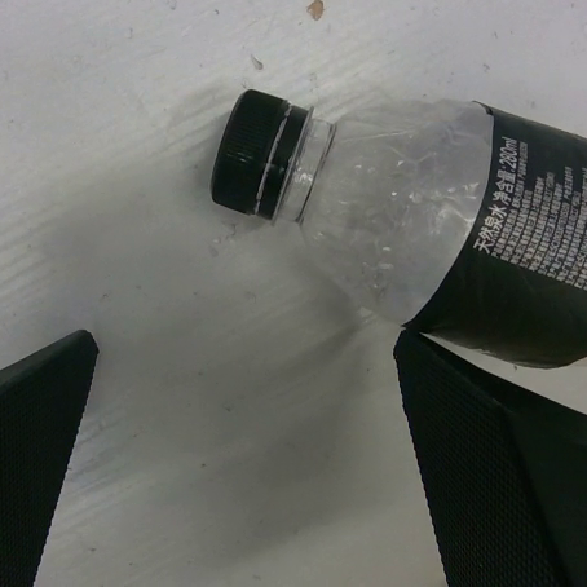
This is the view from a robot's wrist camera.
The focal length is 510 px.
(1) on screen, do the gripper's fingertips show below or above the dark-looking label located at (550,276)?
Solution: Below.
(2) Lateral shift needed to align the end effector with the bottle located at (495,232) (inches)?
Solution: 2.3 in to the right.
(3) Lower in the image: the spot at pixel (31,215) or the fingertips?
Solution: The fingertips.
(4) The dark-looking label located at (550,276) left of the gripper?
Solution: No.
